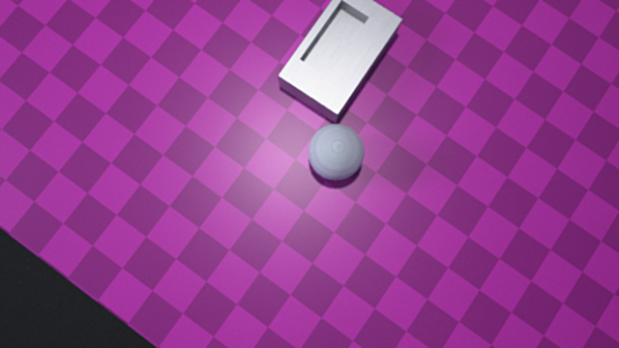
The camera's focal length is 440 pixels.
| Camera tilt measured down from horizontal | 82° |
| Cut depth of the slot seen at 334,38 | 1.1 centimeters |
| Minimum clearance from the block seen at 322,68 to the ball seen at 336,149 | 0.6 centimeters |
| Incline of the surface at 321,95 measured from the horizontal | 1° |
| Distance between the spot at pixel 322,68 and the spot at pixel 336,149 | 6.8 centimeters |
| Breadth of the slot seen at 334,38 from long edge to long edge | 2.3 centimeters |
